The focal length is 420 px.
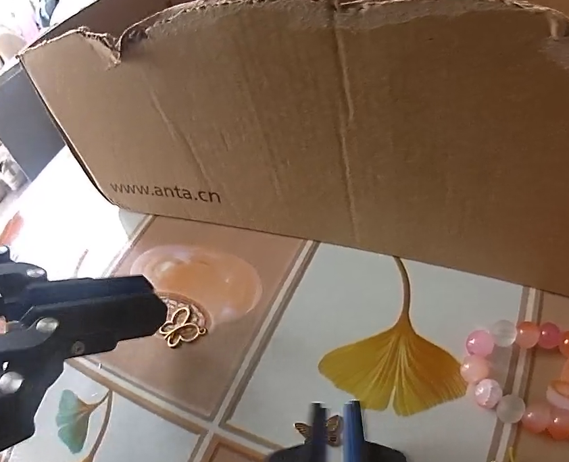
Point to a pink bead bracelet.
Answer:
[545, 386]

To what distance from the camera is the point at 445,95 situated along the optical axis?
104mm

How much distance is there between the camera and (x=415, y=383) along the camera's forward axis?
130 millimetres

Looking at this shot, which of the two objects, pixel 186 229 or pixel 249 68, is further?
pixel 186 229

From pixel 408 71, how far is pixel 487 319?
95mm

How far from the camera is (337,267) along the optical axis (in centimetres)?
17.2

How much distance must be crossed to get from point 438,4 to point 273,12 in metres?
0.04

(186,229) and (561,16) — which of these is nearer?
(561,16)

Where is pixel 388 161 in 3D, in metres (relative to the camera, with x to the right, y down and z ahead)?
(0.033, -0.024, 0.132)

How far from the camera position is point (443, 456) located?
0.11 m

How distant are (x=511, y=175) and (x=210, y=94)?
0.335 ft

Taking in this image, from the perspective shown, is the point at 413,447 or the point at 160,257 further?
the point at 160,257

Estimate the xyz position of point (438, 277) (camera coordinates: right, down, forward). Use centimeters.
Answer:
(6.2, 1.7, 15.7)

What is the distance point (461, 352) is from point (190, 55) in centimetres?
13.9

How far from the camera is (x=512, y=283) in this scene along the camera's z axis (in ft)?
0.48

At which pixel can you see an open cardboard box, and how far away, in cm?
(430, 142), 11.9 cm

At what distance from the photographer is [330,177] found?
0.15 m

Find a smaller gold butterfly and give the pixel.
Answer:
(306, 431)

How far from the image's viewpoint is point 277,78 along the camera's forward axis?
0.406 ft

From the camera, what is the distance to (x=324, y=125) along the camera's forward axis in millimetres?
132
